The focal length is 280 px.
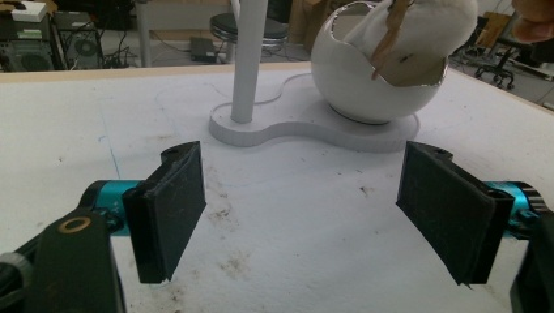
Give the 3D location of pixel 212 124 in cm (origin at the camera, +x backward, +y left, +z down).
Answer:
(-25.5, 5.7, -2.8)

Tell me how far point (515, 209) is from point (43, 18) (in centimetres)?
164.2

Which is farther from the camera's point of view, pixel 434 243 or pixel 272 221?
pixel 272 221

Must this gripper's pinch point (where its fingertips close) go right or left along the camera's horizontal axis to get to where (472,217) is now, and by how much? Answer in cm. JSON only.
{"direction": "right", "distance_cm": 3.9}

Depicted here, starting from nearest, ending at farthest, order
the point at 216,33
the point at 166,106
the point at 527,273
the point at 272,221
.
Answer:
1. the point at 527,273
2. the point at 272,221
3. the point at 166,106
4. the point at 216,33

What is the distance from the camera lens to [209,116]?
11.13 inches

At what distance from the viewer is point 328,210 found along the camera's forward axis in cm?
20.7

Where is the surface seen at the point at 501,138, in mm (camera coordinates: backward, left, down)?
(-368, -296, -22)

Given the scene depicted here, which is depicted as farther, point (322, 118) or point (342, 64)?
point (322, 118)

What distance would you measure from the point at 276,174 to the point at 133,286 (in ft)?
0.413

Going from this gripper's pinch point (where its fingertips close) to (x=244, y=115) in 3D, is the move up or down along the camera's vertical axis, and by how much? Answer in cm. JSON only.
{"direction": "up", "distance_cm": 4.3}

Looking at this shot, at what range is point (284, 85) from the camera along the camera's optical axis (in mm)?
350

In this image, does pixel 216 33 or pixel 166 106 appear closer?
pixel 166 106

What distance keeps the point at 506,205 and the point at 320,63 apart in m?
0.233

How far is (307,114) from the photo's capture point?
29.5 centimetres

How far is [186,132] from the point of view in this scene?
0.255 metres

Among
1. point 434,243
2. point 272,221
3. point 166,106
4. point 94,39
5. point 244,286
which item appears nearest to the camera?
point 434,243

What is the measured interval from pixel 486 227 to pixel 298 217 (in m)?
0.137

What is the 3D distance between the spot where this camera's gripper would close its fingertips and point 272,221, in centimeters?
8.8

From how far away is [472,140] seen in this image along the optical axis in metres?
0.350

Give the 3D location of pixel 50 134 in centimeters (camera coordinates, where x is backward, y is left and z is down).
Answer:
(-22.0, 17.7, -1.6)

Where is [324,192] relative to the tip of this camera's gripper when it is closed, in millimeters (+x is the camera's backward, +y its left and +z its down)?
(-111, -28, 22)

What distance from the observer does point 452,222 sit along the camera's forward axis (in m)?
0.078

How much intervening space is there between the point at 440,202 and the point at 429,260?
0.129m

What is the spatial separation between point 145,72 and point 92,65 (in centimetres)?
124.5

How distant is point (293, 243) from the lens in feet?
0.586

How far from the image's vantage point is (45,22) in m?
1.166
